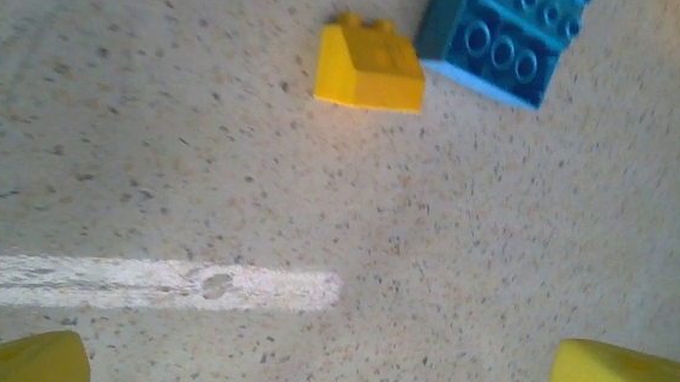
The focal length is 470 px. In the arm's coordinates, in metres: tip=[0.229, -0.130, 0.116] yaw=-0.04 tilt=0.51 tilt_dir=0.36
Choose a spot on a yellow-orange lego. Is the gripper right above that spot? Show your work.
Yellow-orange lego: at (371, 70)
Where the gripper would land: (196, 209)
Gap right in the image ≈ 0.059 m
Gap up in the image ≈ 0.054 m
Image right, in the arm's axes = (cos(yaw), sin(yaw)) = (cos(-0.04), sin(-0.04)) = (0.999, -0.040)
Image up, in the arm's axes = (-sin(yaw), cos(yaw)) = (0.040, 0.999)
Move = gap right × image right + gap up × image up = 0.059 × (0.999, -0.040) + 0.054 × (0.040, 0.999) = (0.061, 0.052) m
Target = tip + move = (0.229, -0.130) + (0.061, 0.052) = (0.290, -0.078) m
Length of the move = √(0.061² + 0.052²) = 0.080 m
Lined up (within 0.02 m)? 0.080 ≥ 0.02, so no
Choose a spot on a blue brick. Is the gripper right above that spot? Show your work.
Blue brick: at (471, 41)
Where the gripper would land: (196, 209)
Gap right in the image ≈ 0.114 m
Gap up in the image ≈ 0.065 m
Image right, in the arm's axes = (cos(yaw), sin(yaw)) = (cos(-0.04), sin(-0.04)) = (0.999, -0.040)
Image up, in the arm's axes = (-sin(yaw), cos(yaw)) = (0.040, 0.999)
Move = gap right × image right + gap up × image up = 0.114 × (0.999, -0.040) + 0.065 × (0.040, 0.999) = (0.116, 0.060) m
Target = tip + move = (0.229, -0.130) + (0.116, 0.060) = (0.345, -0.070) m
Length of the move = √(0.116² + 0.060²) = 0.131 m
Lined up (within 0.02 m)? 0.131 ≥ 0.02, so no
